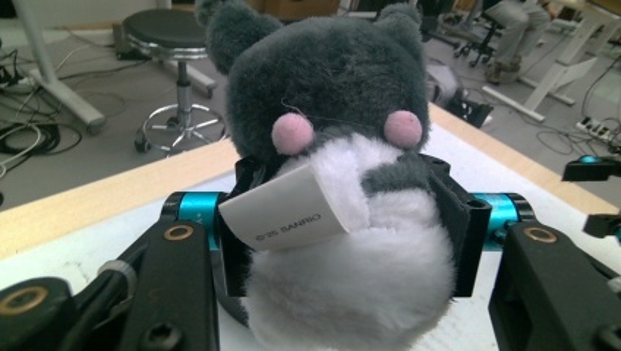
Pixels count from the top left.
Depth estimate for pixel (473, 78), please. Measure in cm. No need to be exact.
Around 292 centimeters.

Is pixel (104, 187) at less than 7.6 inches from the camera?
no

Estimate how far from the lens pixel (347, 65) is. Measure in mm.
The depth is 93 millimeters.

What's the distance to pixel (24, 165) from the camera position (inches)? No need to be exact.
About 41 inches from the camera.

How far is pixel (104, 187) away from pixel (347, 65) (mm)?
Just about 322 millimeters.

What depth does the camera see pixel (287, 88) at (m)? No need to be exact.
It's about 0.09 meters away.

